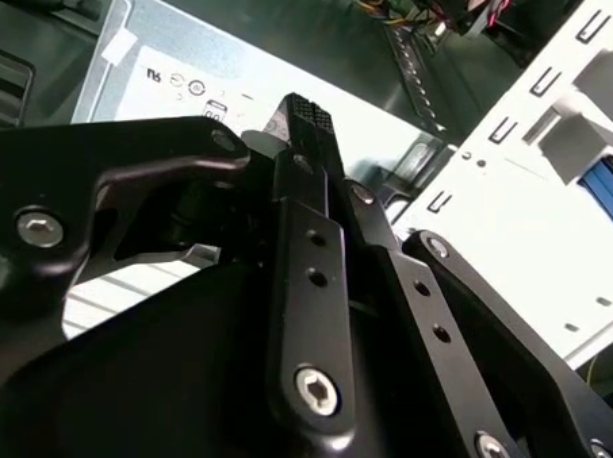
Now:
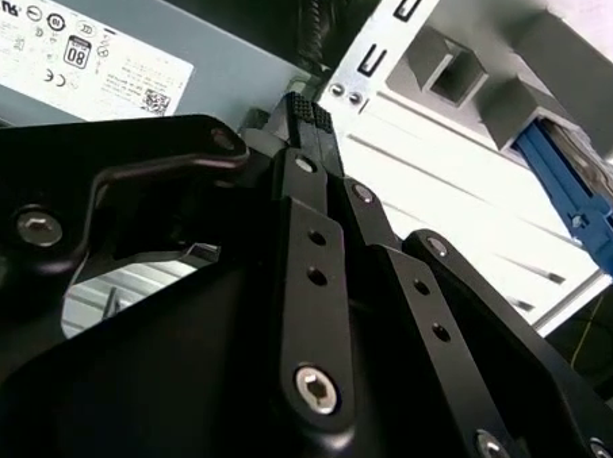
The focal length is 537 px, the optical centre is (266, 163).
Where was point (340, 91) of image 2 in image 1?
[468, 156]
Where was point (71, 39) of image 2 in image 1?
[208, 103]
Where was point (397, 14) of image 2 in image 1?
[532, 91]
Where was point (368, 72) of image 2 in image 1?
[498, 140]
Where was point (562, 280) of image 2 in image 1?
[609, 303]
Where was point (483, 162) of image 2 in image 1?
[541, 193]
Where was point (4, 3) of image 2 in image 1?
[149, 70]
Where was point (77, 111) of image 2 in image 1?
hidden
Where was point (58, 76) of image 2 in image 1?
hidden
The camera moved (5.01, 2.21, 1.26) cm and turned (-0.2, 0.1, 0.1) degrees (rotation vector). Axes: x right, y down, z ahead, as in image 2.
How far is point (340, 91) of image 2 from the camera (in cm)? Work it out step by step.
In image 1: (468, 156)
Lens distortion: small
Corrected for the turn = (468, 156) rotated by (0.2, -0.1, -0.1) degrees = (467, 154)
Disparity in x = 467 - 340 = 127 px
Pixels from centre = 467 - 266 = 201 px
Depth = (focal length · move right - pixels from centre · move ahead) / disparity = (537 · 5.01 - 201 · 1.26) / 127 = (2690.37 - 253.26) / 127 = 2437.11 / 127 = 19.2 cm
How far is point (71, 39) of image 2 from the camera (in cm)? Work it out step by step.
In image 1: (208, 103)
Lens distortion: small
Corrected for the turn = (208, 103) rotated by (0.2, -0.1, -0.1) degrees = (207, 101)
Disparity in x = 207 - 71 = 136 px
Pixels from centre = 207 - 266 = -59 px
Depth = (focal length · move right - pixels from centre · move ahead) / disparity = (537 · 5.01 - (-59) · 1.26) / 136 = (2690.37 - (-74.34)) / 136 = 2764.71 / 136 = 20.3 cm
